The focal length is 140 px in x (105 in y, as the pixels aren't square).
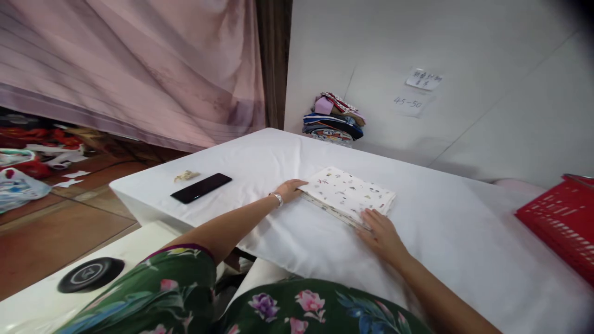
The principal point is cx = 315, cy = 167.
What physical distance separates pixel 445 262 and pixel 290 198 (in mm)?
478

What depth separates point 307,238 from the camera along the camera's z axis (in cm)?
36.9

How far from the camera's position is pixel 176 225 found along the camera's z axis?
0.549m

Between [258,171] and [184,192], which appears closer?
[184,192]

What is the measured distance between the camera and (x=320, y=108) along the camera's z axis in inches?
39.92

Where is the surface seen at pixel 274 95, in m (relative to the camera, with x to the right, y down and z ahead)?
(-0.439, -1.030, 1.555)

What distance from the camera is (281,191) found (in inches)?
16.98

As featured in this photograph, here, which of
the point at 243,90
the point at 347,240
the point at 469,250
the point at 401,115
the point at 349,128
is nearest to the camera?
the point at 347,240

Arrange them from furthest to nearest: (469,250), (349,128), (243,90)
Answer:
(243,90), (349,128), (469,250)

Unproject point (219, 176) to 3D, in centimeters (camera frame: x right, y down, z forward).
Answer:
(-34.5, 4.4, 51.9)

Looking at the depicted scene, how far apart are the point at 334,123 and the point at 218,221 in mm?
985

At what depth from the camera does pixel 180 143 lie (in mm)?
855

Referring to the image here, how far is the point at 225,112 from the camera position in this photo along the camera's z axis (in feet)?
3.746

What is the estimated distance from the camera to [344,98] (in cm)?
111.7

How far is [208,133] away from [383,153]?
4.828 ft

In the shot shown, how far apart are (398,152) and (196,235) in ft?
5.077

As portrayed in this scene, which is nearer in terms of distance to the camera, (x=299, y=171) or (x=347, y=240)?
(x=347, y=240)

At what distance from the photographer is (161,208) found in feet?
1.312

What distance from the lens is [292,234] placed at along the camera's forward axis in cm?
37.7

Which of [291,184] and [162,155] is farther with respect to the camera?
[162,155]

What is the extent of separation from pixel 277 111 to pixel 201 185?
4.932 ft

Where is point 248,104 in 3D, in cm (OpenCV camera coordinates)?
(-57.5, -73.0, 125.2)

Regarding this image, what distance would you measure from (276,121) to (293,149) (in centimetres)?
120.0
